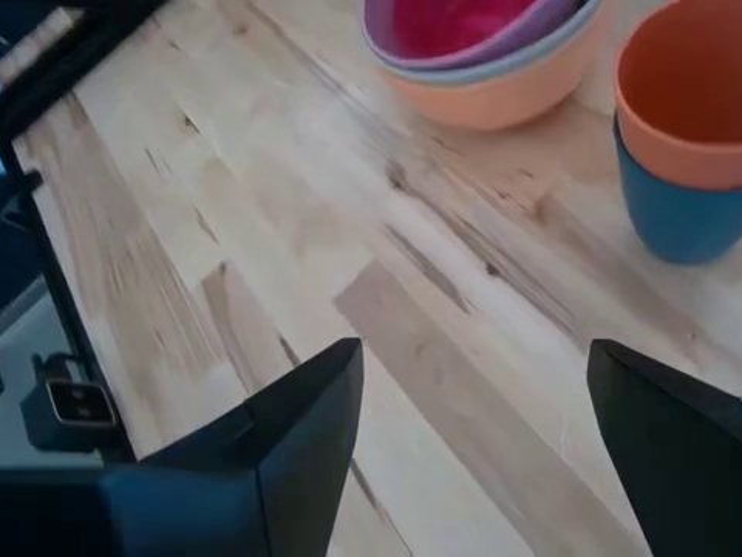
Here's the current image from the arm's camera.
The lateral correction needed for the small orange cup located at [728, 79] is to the right.
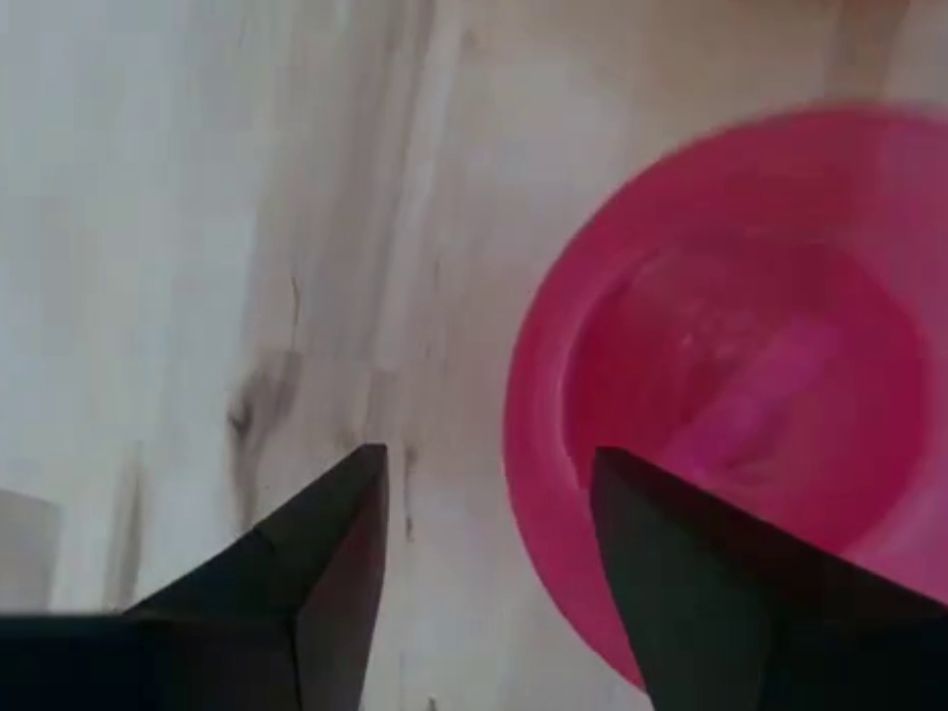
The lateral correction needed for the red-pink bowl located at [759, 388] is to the right.
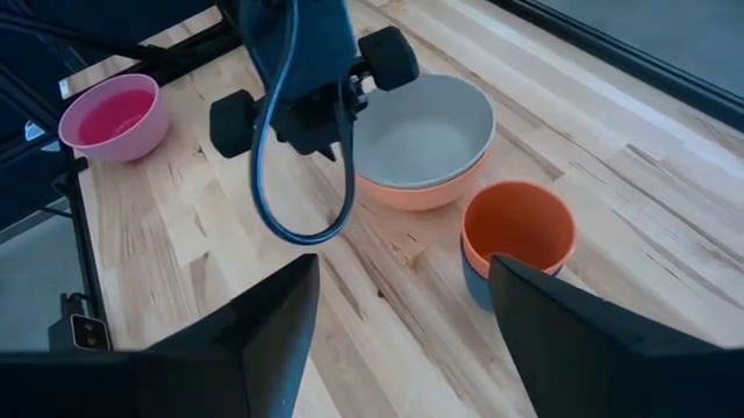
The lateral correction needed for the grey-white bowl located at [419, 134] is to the right.
